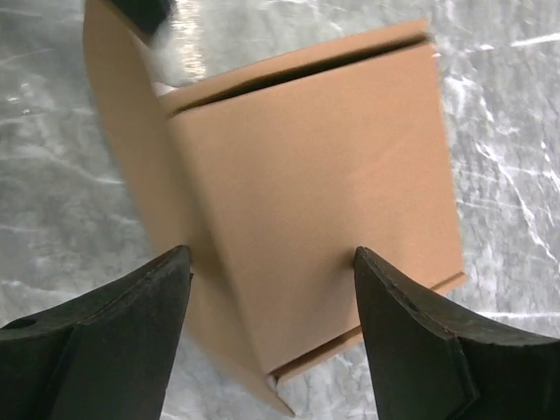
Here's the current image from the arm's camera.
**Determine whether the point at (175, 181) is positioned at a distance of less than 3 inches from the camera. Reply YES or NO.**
NO

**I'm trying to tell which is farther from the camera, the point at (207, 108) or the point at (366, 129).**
point at (366, 129)

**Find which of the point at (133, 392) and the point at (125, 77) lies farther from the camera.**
point at (125, 77)

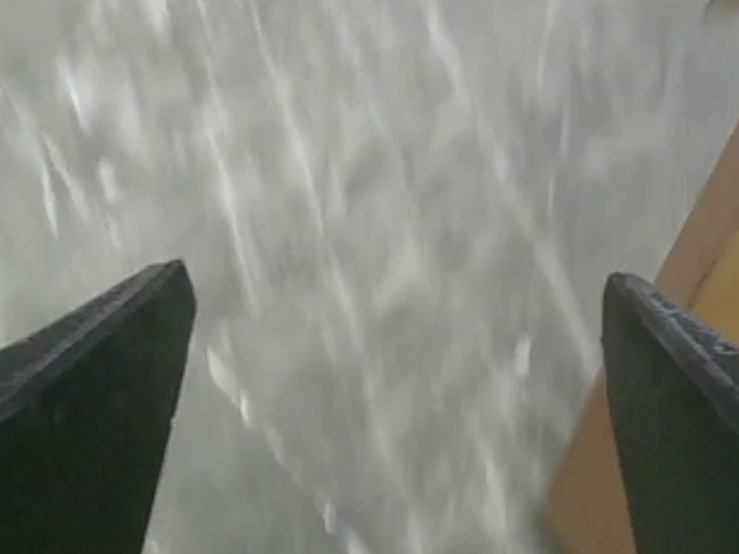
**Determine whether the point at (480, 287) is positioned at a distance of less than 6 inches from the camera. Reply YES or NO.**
NO

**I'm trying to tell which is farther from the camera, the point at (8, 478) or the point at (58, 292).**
point at (58, 292)

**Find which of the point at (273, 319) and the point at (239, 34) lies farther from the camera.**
point at (239, 34)

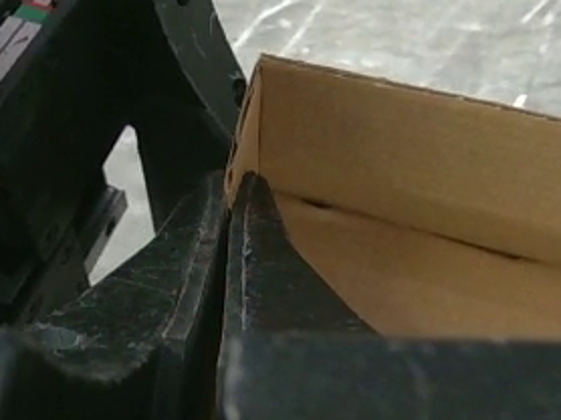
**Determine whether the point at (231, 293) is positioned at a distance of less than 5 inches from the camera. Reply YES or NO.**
YES

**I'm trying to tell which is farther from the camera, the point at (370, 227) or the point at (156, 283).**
point at (370, 227)

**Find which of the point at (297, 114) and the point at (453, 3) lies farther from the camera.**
point at (453, 3)

